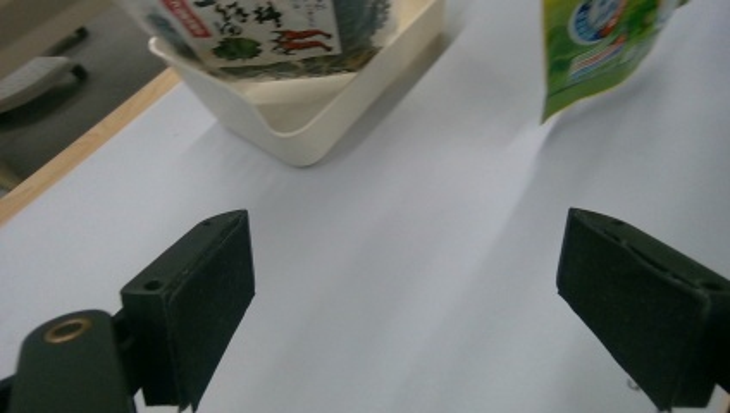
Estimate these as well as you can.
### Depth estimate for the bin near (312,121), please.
26.7 cm

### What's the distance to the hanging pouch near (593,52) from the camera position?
24.0 cm

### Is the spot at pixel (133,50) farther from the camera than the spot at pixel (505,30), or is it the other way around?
the spot at pixel (133,50)

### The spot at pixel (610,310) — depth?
8.1 cm

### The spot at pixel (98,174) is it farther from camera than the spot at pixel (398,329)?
yes

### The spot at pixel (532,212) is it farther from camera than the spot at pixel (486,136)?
no

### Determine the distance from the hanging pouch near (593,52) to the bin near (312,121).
19.2 cm

